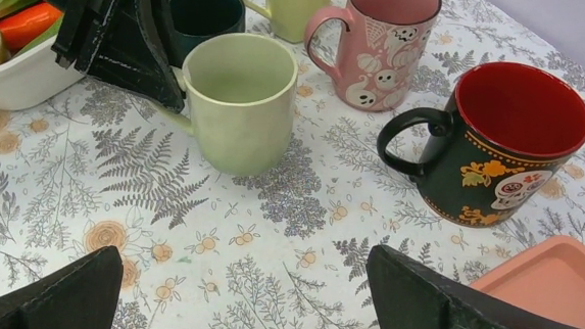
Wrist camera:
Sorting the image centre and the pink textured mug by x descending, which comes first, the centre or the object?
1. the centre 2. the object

2.

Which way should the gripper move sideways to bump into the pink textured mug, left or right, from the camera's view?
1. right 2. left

1.

